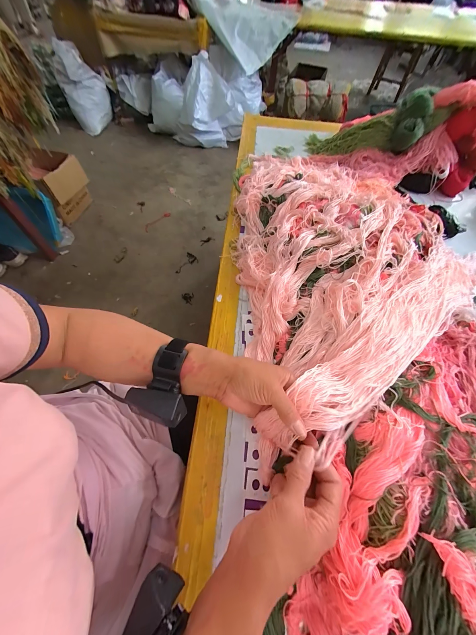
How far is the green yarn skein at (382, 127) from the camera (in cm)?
65.9
